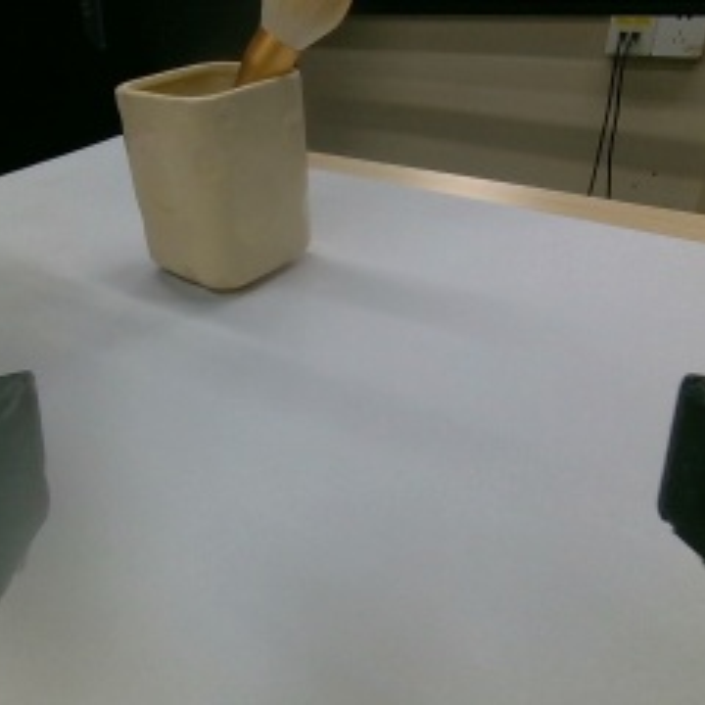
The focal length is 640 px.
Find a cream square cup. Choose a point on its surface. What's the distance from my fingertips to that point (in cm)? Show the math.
Where the fingertips would meet: at (343, 388), depth ≈ 11.2 cm
Cream square cup: at (212, 133), depth ≈ 31.1 cm
Ahead = object depth − fingertip depth = 31.1 − 11.2 = 19.9 cm
Right of the fingertips ≈ -4.8 cm
Down from the fingertips ≈ -11.3 cm
Distance = √(ahead² + right² + down²) = √(19.9² + (-4.8)² + (-11.3)²) = 23.4 cm
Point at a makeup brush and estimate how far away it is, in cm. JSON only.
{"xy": [268, 57], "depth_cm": 32.8}
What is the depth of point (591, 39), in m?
1.26
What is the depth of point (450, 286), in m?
0.35
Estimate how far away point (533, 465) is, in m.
0.23
